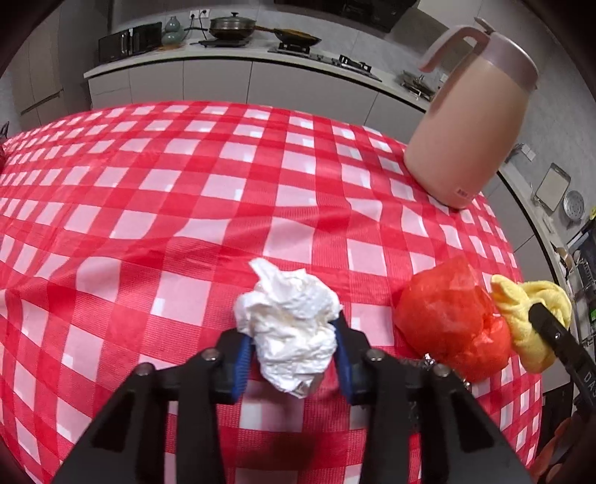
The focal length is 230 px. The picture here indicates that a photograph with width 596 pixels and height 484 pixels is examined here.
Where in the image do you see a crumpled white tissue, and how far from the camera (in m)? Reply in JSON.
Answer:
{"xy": [291, 324], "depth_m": 0.096}

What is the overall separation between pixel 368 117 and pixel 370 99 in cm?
13.1

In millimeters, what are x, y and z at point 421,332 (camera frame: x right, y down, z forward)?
(85, 51, 125)

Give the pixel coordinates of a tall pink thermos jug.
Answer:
(469,130)

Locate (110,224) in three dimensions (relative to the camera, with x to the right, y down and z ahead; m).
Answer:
(-0.146, -0.024, 0.141)

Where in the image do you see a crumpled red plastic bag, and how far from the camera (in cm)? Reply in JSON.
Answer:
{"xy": [451, 328], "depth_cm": 10.8}

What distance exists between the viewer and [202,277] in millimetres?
137

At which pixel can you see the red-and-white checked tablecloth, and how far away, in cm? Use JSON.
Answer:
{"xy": [186, 223], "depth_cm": 15.4}

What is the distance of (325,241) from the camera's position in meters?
0.17

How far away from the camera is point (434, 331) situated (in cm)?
11.8

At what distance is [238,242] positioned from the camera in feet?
0.49

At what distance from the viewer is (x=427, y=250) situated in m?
0.20

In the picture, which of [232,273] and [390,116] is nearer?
[232,273]

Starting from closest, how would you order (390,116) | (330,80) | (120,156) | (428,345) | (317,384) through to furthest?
(317,384)
(428,345)
(120,156)
(330,80)
(390,116)

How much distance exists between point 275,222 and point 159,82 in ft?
5.20

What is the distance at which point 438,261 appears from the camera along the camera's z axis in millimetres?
191

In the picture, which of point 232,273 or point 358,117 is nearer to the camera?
point 232,273

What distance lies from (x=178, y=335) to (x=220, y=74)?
1.46 metres

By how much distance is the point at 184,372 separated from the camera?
6.8 cm

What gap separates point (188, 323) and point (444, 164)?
0.30 m

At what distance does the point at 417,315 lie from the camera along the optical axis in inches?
5.06
